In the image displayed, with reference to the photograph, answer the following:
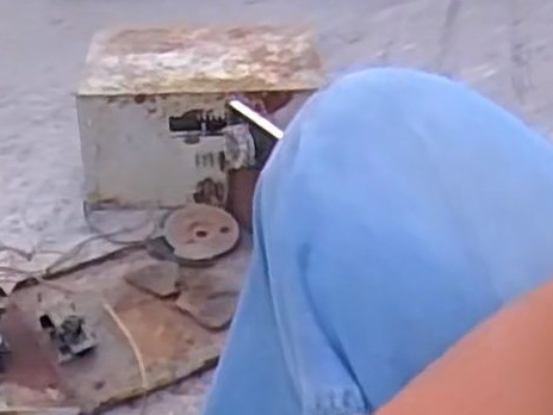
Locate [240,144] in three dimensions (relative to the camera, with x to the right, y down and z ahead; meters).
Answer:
(-0.041, -0.069, 1.022)

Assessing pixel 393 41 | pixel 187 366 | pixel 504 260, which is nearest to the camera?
pixel 504 260

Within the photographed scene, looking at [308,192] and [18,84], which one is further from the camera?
[18,84]

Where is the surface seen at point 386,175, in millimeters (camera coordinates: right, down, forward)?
(48, -14, 411)

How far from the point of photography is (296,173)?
1.442ft

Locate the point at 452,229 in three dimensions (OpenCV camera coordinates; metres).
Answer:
(0.075, 0.009, 0.403)

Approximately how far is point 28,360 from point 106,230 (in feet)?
0.88

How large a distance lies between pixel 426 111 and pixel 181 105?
0.68 meters

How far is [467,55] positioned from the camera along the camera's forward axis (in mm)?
1343

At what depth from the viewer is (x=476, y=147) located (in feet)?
1.37

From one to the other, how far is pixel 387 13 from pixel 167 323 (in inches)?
36.21

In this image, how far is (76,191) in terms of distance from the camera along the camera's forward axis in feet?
3.95

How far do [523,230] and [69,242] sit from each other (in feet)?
2.58

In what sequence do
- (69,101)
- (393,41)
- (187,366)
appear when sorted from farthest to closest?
(393,41)
(69,101)
(187,366)

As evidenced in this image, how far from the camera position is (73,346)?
35.62 inches

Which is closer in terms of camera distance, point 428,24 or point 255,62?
point 255,62

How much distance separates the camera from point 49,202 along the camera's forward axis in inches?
46.87

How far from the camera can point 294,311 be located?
0.43m

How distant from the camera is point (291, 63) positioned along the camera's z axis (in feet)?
3.79

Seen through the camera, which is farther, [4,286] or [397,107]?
[4,286]

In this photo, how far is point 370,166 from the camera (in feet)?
1.35

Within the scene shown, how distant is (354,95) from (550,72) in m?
0.86

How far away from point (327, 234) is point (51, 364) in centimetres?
56.1
